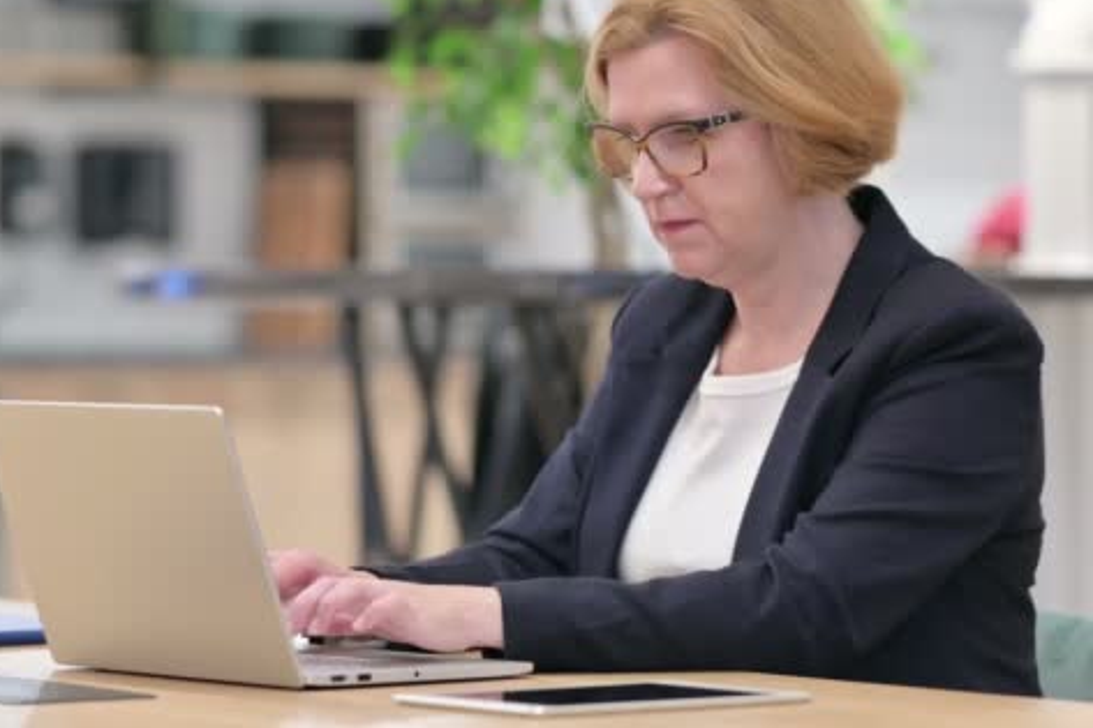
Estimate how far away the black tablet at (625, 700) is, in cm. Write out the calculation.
Opposite edges: (438, 708), (802, 692)
Physical size ≈ 22.4 cm
Size in pixels = √((802 - 438)² + (708 - 692)²) = 364 px
Focal length ≈ 4370 px
Depth = focal length × physical size / size in pixels = 4370 × 22.4 / 364 = 268.9 cm
